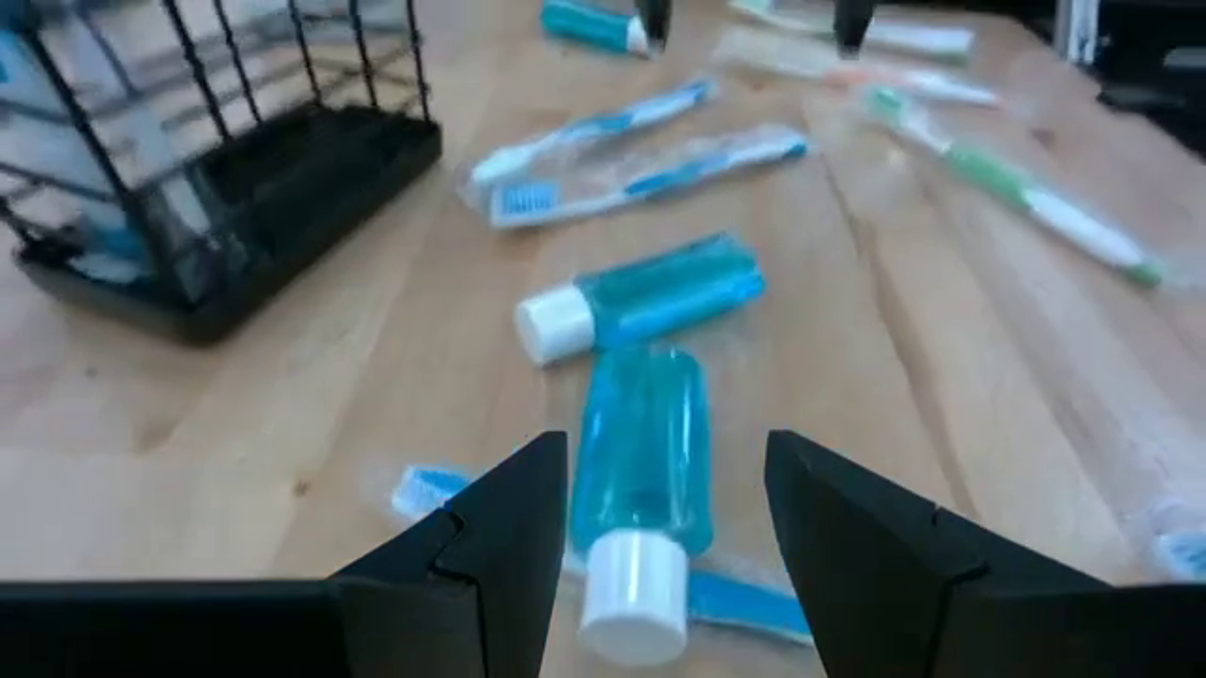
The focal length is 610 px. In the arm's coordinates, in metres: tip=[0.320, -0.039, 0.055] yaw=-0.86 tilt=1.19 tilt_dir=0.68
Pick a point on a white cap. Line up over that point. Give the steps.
White cap: pixel (634, 611)
Going straight down, the gripper lands at: (639, 560)
Offset right in the picture ≈ -0.001 m
Offset up in the picture ≈ -0.012 m
Picture right, in the arm's axes = (cos(yaw), sin(yaw)) = (cos(-0.86), sin(-0.86)) = (0.652, -0.758)
Picture up, in the arm's axes = (-sin(yaw), cos(yaw)) = (0.758, 0.652)
Move = offset right * picture right + offset up * picture up = -0.001 * (0.652, -0.758) + (-0.012) * (0.758, 0.652) = (-0.010, -0.007) m
Target = tip + move = (0.320, -0.039) + (-0.010, -0.007) = (0.310, -0.046) m
Length of the move = sqrt((-0.010)^2 + (-0.007)^2) = 0.012 m
Lined up to begin with (within 0.02 m)? 0.012 < 0.02, so yes
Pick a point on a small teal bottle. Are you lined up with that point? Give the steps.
Small teal bottle: pixel (634, 302)
Going straight down, the gripper lands at: (639, 560)
Offset right in the picture ≈ 0.003 m
Offset up in the picture ≈ 0.098 m
Picture right, in the arm's axes = (cos(yaw), sin(yaw)) = (cos(-0.86), sin(-0.86)) = (0.652, -0.758)
Picture up, in the arm's axes = (-sin(yaw), cos(yaw)) = (0.758, 0.652)
Move = offset right * picture right + offset up * picture up = 0.003 * (0.652, -0.758) + 0.098 * (0.758, 0.652) = (0.076, 0.062) m
Target = tip + move = (0.320, -0.039) + (0.076, 0.062) = (0.396, 0.023) m
Length of the move = sqrt(0.076^2 + 0.062^2) = 0.098 m
Lined up (within 0.02 m)? 0.098 >= 0.02, so no
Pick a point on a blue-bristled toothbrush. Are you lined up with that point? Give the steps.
Blue-bristled toothbrush: pixel (530, 204)
Going straight down, the gripper lands at: (639, 560)
Offset right in the picture ≈ -0.040 m
Offset up in the picture ≈ 0.168 m
Picture right, in the arm's axes = (cos(yaw), sin(yaw)) = (cos(-0.86), sin(-0.86)) = (0.652, -0.758)
Picture up, in the arm's axes = (-sin(yaw), cos(yaw)) = (0.758, 0.652)
Move = offset right * picture right + offset up * picture up = -0.040 * (0.652, -0.758) + 0.168 * (0.758, 0.652) = (0.101, 0.140) m
Target = tip + move = (0.320, -0.039) + (0.101, 0.140) = (0.421, 0.101) m
Length of the move = sqrt(0.101^2 + 0.140^2) = 0.173 m
Lined up (within 0.02 m)? 0.173 >= 0.02, so no
